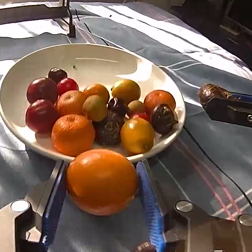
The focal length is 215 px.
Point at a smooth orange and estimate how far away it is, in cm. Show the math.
Pixel: (101, 181)
Endpoints: (66, 182), (138, 182)
Size in the image = 138 - 66 = 72 px
Real size ~ 3.7 cm
Distance from the camera = focal length * real size / size in the image = 215 * 3.7 / 72 = 11.0 cm
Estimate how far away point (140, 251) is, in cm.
14.0
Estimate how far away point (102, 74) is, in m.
0.363
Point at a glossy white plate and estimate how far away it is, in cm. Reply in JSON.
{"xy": [33, 68], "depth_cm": 32.6}
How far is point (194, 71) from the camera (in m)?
0.433
